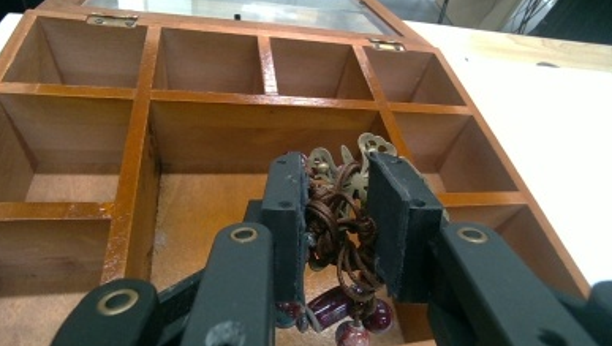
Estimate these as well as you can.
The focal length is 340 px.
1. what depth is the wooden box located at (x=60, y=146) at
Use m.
0.176 metres
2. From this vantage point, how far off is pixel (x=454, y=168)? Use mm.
225 millimetres
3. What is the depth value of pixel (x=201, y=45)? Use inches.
8.3 inches
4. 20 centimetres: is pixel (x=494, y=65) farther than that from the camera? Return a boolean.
true
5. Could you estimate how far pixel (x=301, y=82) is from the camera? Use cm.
24.4 centimetres
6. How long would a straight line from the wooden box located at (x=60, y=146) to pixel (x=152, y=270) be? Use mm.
83 millimetres
